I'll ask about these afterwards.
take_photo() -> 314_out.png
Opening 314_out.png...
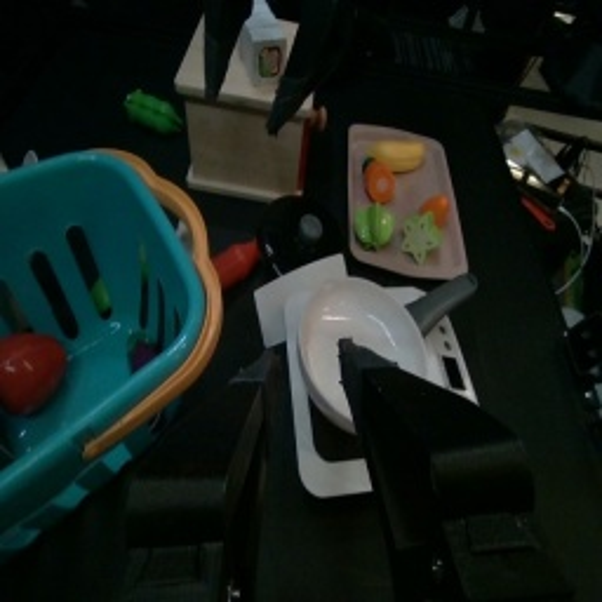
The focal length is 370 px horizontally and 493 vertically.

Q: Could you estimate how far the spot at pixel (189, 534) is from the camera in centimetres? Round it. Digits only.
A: 7
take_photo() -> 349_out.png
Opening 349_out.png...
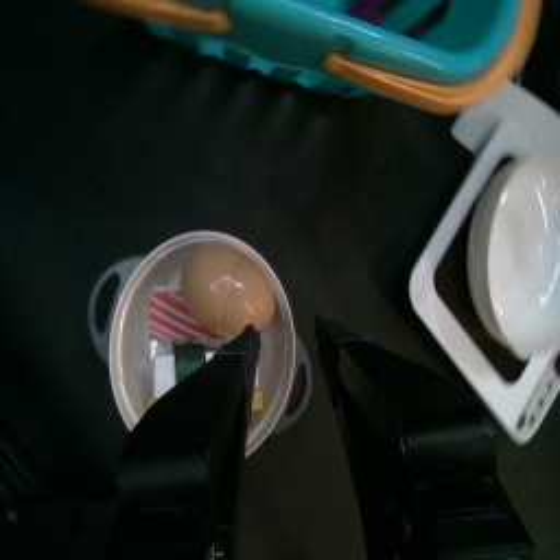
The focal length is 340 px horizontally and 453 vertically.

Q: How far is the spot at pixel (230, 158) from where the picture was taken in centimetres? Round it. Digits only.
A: 26
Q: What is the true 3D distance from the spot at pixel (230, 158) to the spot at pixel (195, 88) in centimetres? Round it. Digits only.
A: 5
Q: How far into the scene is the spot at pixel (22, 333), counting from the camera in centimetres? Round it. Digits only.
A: 24
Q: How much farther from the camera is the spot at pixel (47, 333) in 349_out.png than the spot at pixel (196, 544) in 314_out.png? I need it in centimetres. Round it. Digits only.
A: 17
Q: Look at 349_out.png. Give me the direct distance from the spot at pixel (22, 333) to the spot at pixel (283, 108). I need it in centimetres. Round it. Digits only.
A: 23
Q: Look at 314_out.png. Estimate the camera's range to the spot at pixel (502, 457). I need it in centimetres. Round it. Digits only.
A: 7
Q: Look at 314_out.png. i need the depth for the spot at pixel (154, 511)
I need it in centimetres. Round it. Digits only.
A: 7
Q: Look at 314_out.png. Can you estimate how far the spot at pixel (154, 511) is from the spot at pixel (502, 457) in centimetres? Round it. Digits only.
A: 7
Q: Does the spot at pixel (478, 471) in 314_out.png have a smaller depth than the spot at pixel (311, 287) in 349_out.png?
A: Yes.
